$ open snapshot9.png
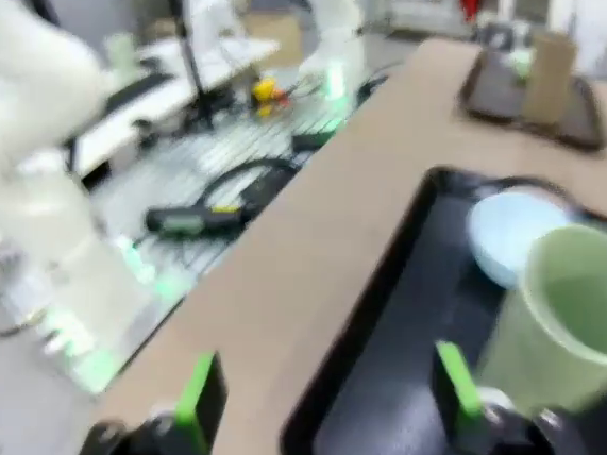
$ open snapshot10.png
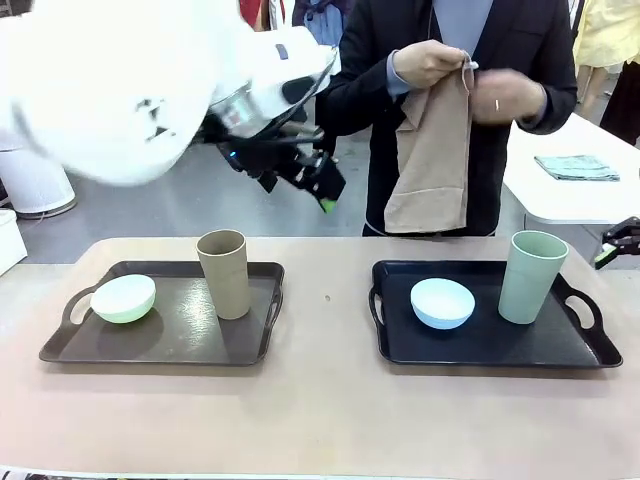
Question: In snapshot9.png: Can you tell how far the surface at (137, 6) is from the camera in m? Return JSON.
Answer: {"value_m": 2.441}

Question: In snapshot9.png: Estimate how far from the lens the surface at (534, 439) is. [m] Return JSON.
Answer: {"value_m": 0.077}

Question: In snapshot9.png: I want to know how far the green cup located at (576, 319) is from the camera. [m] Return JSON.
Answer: {"value_m": 0.196}

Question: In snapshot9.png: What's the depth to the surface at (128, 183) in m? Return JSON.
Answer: {"value_m": 0.760}

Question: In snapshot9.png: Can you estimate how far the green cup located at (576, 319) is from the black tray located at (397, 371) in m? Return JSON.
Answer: {"value_m": 0.149}

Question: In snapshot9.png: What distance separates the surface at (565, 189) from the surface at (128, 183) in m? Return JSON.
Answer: {"value_m": 0.800}

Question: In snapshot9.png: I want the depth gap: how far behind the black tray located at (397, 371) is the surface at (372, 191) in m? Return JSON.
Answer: {"value_m": 0.174}

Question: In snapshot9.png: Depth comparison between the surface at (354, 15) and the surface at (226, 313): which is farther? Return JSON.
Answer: {"value": "surface at (354, 15)"}

